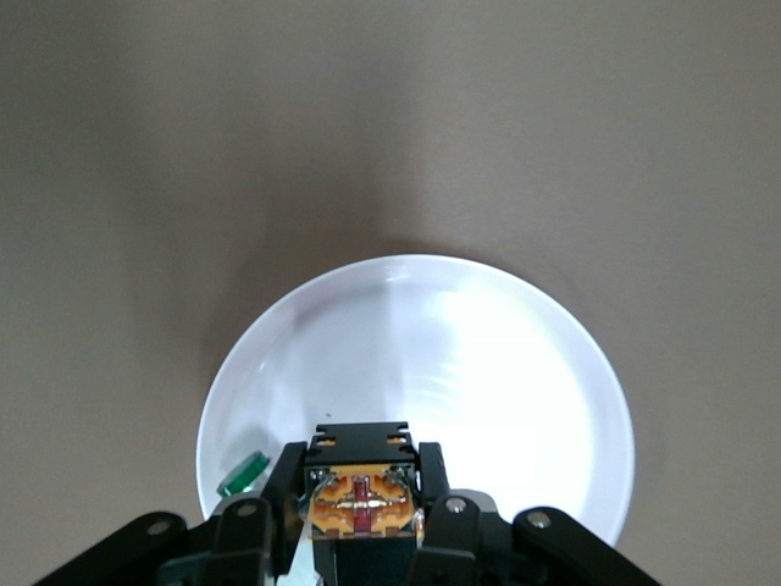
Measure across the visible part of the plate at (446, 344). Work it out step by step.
Real size ~ 17.1 cm
Opposite edges: (215, 379), (626, 406)
Size in pixels = sqrt((626 - 215)**2 + (406 - 379)**2) = 412 px
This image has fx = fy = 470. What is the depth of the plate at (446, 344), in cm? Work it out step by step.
Distance from the camera = focal length * real size / size in pixels = 470 * 17.1 / 412 = 19.5 cm
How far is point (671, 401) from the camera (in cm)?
21.6
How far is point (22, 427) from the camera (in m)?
0.213
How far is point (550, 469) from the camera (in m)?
0.212
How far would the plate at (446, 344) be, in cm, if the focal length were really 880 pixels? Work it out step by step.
Distance from the camera = focal length * real size / size in pixels = 880 * 17.1 / 412 = 36.5 cm
